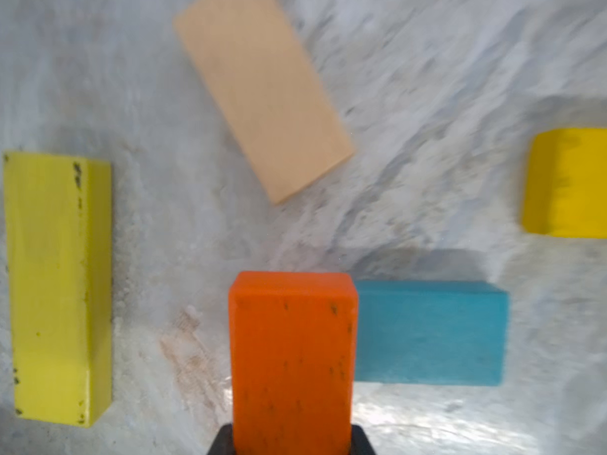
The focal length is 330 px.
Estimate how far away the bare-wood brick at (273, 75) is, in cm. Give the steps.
Physical span ≈ 3.0 cm
Edge pixels: (218, 107), (308, 56)
Span in pixels = √((308 - 218)² + (107 - 56)²) = 103 px
Depth = focal length · physical span / span in pixels = 330 · 3.0 / 103 = 9.6 cm
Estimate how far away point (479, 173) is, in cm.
11.1
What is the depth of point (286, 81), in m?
0.10
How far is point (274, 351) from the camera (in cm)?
7.6
